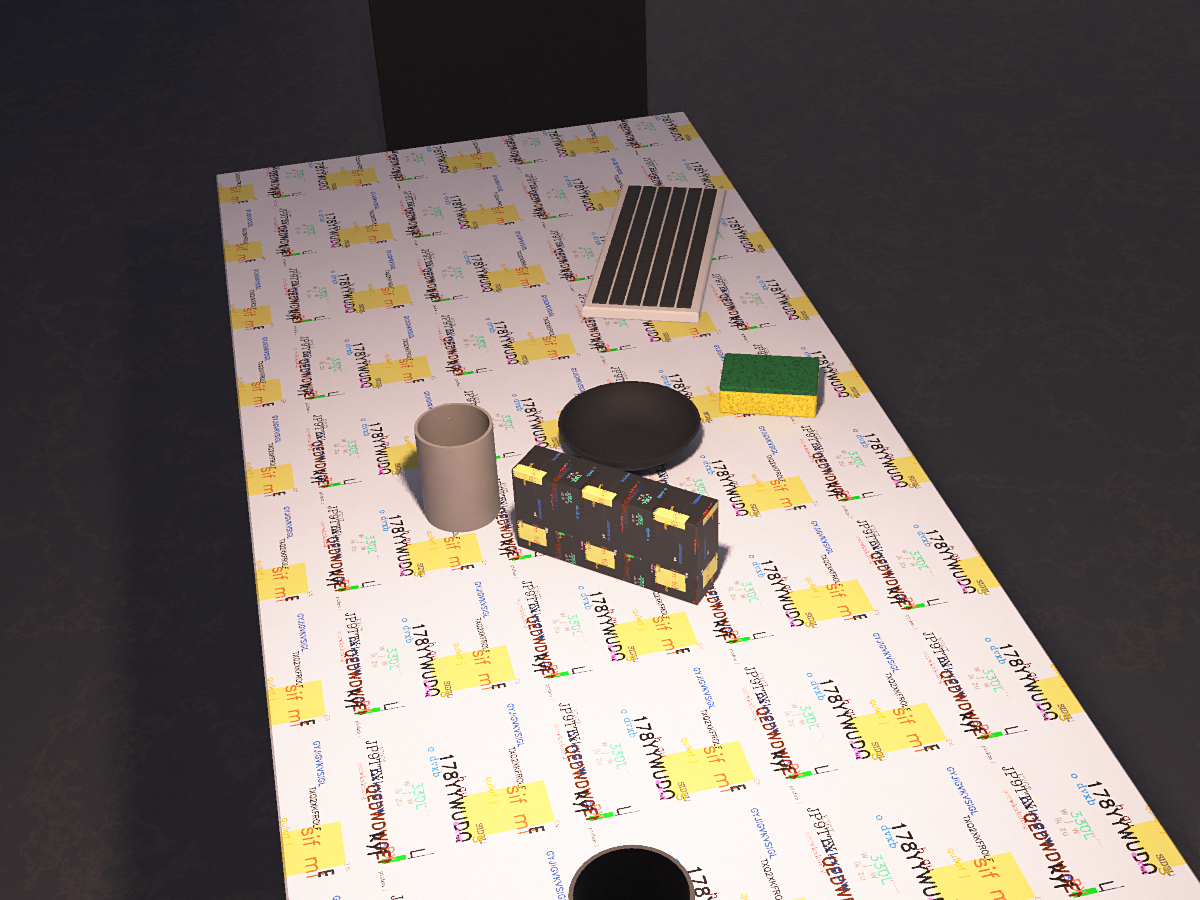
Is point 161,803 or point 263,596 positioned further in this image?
point 161,803

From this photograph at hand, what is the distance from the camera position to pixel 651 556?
1414mm

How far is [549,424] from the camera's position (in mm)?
1650

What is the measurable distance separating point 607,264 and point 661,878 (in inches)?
37.10

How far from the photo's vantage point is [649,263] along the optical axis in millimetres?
1874

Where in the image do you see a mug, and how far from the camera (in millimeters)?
(457, 470), 1472 millimeters

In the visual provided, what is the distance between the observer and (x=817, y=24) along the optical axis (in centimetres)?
441.2

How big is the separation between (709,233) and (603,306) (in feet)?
0.668

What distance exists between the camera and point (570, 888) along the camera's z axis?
1.042 m

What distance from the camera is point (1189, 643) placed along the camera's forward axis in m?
2.417

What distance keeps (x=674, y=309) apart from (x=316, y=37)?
2978 mm

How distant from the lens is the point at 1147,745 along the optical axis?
2257mm

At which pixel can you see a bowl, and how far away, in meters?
(629, 424), 1.638 meters

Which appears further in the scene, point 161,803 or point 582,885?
point 161,803

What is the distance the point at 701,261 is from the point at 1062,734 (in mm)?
784

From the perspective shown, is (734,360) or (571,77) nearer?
(734,360)

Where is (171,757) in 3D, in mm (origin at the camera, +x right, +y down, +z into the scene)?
(-609, 437, 2308)

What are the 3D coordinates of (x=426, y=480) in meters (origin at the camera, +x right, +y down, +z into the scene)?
(-0.160, 0.028, 1.494)

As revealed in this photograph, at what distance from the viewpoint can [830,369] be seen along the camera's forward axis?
1712 millimetres
